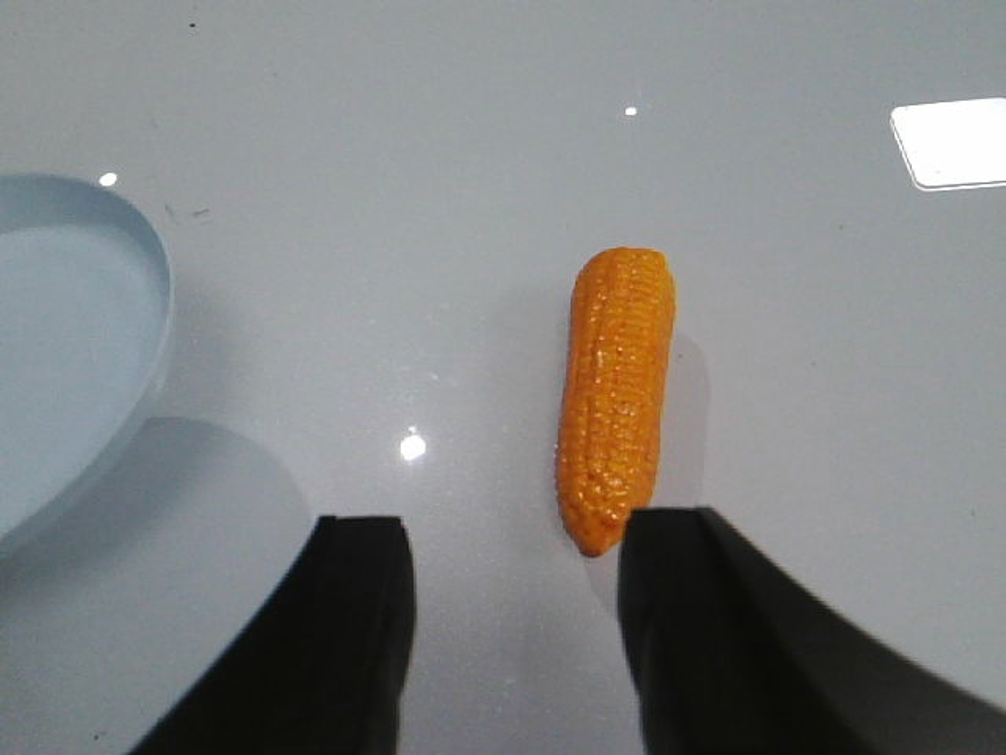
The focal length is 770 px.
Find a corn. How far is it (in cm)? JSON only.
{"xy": [623, 291], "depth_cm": 31.7}
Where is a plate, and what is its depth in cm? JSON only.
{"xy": [85, 268], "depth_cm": 36.0}
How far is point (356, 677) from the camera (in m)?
0.078
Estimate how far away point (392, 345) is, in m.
0.375
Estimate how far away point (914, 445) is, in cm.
30.7
